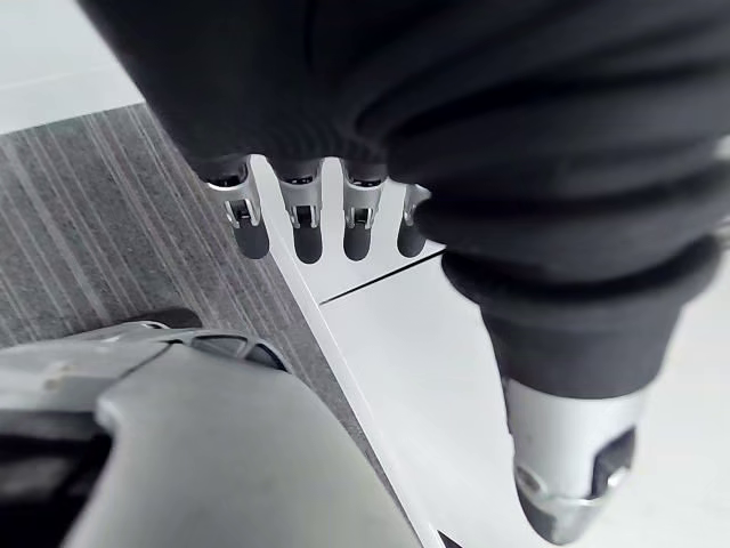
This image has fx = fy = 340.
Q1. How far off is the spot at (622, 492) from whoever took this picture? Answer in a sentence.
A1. The camera's distance to the spot at (622, 492) comes out to 9.8 in.

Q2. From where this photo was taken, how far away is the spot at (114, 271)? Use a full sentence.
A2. From the lens, the spot at (114, 271) is about 19.0 in away.

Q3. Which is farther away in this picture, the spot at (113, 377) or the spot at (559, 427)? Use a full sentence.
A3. When the spot at (113, 377) and the spot at (559, 427) are compared by camera distance, the farther is the spot at (113, 377).

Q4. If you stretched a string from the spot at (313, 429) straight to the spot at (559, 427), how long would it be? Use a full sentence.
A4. The real-world distance between the spot at (313, 429) and the spot at (559, 427) is approximately 2.3 in.

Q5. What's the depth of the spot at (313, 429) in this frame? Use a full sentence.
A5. Relative to the camera, the spot at (313, 429) sits at a depth of 3.5 in.

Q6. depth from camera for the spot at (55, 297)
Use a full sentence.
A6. The distance between the lens and the spot at (55, 297) is 17.8 in.

